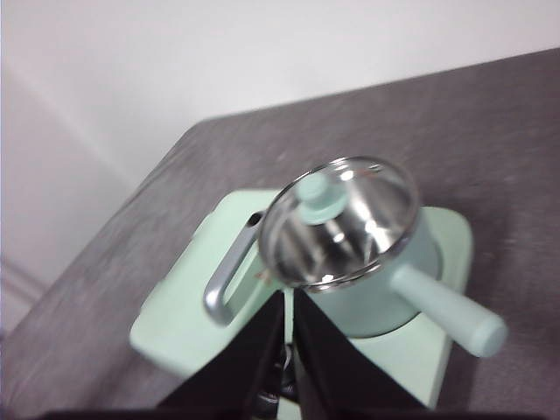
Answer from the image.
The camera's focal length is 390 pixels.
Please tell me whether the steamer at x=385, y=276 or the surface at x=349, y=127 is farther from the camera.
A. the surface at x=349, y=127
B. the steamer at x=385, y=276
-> A
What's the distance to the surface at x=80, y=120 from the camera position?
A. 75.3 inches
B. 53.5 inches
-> B
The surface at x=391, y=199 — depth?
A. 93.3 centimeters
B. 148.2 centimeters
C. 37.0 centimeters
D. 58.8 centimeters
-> C
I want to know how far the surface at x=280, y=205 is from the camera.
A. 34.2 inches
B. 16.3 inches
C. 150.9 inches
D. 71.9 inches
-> B
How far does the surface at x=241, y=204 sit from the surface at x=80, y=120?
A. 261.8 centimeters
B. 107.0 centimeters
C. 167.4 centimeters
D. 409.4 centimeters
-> B
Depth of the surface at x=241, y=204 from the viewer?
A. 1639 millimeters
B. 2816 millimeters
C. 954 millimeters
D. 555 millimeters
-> D
